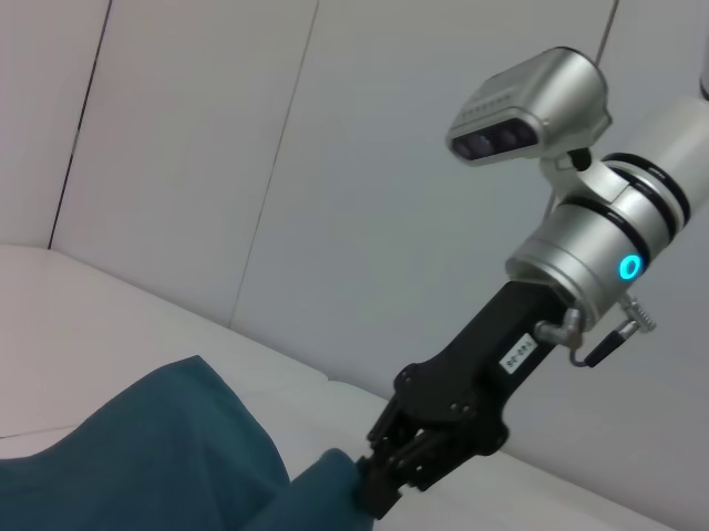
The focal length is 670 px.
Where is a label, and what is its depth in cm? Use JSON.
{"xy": [525, 345], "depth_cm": 39.4}
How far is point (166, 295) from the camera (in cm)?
102.0
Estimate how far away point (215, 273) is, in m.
0.982
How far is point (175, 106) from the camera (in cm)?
102.6
